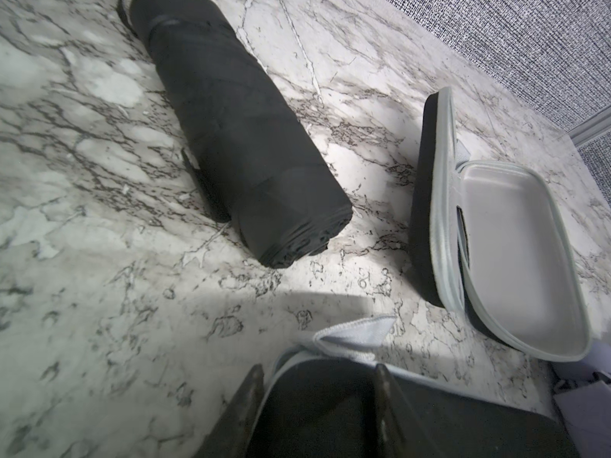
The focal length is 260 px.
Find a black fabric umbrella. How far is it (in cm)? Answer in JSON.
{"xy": [267, 184], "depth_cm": 10.7}
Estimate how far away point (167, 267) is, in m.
0.11
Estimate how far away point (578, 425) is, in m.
0.17
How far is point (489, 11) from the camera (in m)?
0.44
